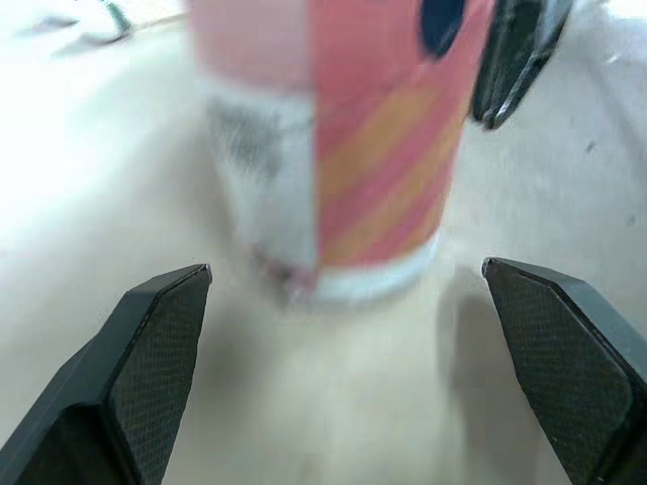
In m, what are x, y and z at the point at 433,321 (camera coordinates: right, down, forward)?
(0.027, 0.019, 0.097)

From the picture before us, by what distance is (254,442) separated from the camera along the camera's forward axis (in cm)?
8.0

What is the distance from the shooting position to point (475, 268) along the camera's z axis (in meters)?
0.107

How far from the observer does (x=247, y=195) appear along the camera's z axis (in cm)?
8.0

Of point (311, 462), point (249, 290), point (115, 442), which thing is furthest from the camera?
point (249, 290)

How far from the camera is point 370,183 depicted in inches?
2.89

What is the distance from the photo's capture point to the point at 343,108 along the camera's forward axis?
2.46 inches

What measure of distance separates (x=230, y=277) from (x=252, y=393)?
0.106 feet

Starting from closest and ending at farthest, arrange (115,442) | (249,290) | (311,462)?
(115,442) → (311,462) → (249,290)

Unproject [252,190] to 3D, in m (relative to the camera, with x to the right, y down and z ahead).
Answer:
(-0.014, -0.010, 0.078)

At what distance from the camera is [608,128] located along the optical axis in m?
0.141

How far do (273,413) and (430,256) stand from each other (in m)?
0.056

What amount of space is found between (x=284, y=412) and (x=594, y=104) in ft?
0.524

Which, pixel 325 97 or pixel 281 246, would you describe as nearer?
pixel 325 97

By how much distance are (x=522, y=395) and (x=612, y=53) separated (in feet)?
0.584

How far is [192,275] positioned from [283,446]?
41 mm

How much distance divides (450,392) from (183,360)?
58mm

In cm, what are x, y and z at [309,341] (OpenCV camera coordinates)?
(-0.4, 2.3, 9.5)

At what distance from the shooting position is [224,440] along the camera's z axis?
0.079m

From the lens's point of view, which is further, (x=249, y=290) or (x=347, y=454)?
(x=249, y=290)

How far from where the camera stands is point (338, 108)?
6.2cm

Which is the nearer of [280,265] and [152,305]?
[152,305]

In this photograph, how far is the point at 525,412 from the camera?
8.2cm
